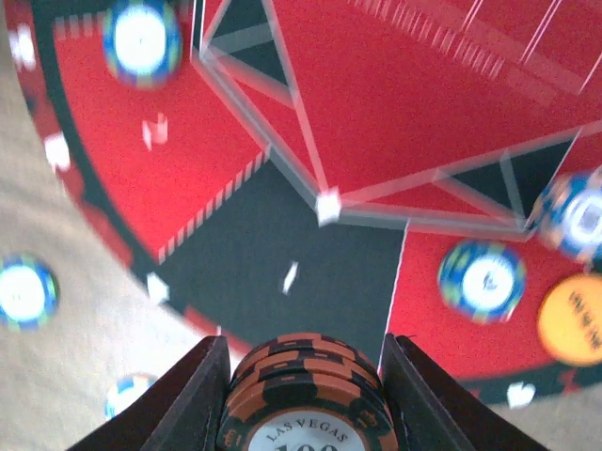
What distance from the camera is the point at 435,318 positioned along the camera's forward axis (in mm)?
209

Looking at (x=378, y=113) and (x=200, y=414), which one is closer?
(x=200, y=414)

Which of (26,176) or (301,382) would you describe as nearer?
(301,382)

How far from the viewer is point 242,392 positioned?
7.9 cm

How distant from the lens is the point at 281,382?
75 mm

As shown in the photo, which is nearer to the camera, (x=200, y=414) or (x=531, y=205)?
(x=200, y=414)

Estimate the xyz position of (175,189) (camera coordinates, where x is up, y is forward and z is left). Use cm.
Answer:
(2.0, 20.6, 6.9)

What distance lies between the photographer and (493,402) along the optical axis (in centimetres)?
21.2

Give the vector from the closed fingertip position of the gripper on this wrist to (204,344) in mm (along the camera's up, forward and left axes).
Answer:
(7, -11, 23)

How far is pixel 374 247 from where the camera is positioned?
8.14 inches

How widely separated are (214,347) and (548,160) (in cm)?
20.8

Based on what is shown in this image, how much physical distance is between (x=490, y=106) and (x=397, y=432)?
18.5cm

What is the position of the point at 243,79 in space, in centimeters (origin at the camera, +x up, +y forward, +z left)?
(8.1, 20.2, 3.1)

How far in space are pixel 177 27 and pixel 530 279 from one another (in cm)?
23.9

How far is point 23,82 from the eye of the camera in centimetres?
20.3

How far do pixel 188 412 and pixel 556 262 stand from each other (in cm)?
21.8

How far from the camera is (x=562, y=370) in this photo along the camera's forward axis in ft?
0.69

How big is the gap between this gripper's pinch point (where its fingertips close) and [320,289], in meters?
0.11

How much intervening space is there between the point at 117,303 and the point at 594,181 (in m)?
0.27

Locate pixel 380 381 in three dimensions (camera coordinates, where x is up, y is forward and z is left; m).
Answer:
(-0.037, 0.086, -0.019)

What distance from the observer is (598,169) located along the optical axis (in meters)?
0.20

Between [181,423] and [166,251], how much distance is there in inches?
6.25

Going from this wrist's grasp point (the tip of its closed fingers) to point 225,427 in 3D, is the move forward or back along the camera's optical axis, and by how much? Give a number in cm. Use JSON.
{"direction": "back", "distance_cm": 1.7}

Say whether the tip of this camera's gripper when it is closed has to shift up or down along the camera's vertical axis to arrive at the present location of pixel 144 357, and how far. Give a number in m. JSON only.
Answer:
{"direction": "down", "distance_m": 0.044}

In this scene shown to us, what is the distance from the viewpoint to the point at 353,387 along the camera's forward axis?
0.07 m
